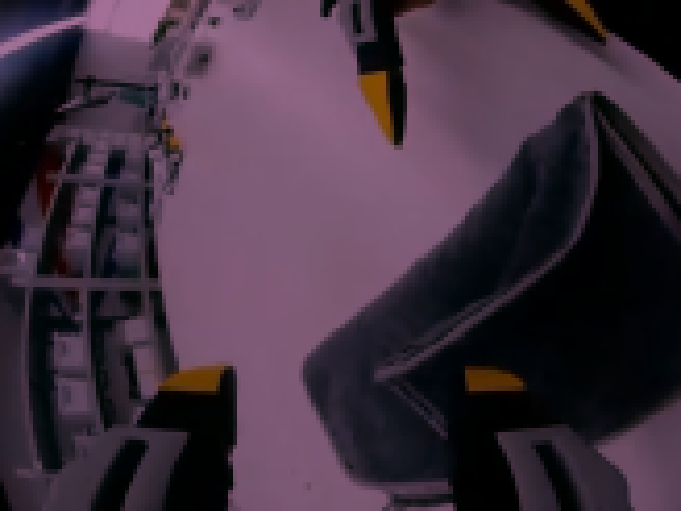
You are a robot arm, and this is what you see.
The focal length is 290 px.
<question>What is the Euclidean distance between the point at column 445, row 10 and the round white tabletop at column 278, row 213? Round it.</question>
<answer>12 inches.</answer>
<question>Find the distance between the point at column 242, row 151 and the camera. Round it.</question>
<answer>19 inches.</answer>
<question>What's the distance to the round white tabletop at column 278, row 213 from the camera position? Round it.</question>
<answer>15 inches.</answer>
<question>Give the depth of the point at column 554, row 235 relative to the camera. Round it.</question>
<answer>5 inches.</answer>
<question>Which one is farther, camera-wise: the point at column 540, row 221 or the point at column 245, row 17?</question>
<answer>The point at column 245, row 17.</answer>
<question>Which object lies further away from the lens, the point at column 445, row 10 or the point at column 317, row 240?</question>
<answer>The point at column 317, row 240.</answer>
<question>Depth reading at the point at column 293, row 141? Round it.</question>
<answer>14 inches.</answer>
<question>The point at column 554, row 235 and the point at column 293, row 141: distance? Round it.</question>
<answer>13 inches.</answer>
